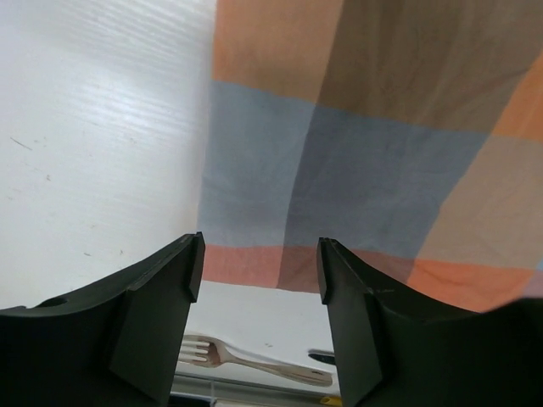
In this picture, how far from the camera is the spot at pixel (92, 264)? It's about 256 millimeters away.
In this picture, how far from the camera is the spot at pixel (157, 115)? It's about 182 millimeters away.
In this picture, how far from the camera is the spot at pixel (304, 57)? It's about 162 millimeters away.
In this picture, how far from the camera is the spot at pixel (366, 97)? It's about 171 millimeters away.
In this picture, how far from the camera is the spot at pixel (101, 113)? It's about 181 millimeters away.
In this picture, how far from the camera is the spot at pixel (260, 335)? It's about 320 millimeters away.
